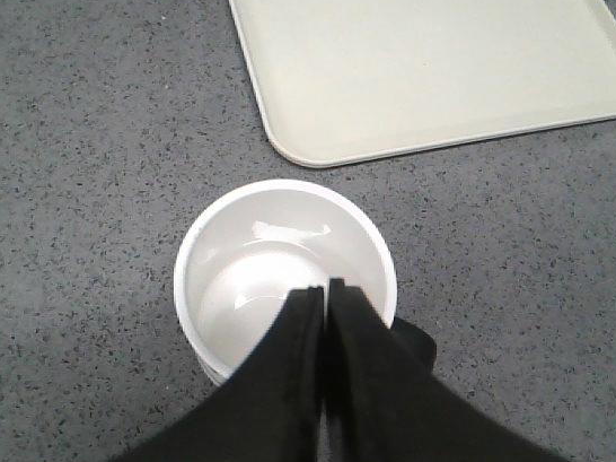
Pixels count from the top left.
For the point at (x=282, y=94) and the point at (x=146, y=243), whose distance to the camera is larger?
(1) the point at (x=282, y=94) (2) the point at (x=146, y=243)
(1)
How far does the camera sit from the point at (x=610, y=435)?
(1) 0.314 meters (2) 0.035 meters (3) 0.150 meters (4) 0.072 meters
(1)
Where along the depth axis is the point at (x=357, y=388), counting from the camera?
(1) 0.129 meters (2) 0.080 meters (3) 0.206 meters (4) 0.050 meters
(2)
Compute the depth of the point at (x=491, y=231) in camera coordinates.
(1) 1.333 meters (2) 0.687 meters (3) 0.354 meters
(3)
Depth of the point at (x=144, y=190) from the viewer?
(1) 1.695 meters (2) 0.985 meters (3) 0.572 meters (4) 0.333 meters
(4)
